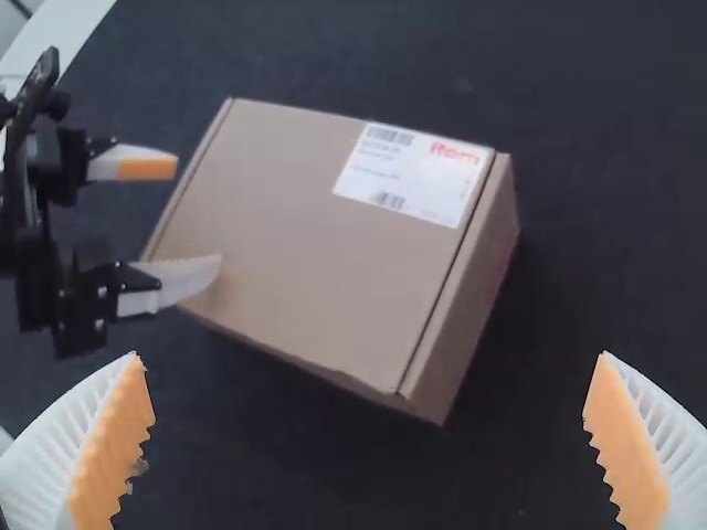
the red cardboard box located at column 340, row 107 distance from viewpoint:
Not in this picture.
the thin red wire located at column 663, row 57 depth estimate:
Not in this picture.
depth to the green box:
Not found.
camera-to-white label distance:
11.4in.
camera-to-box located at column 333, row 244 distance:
11.3in.
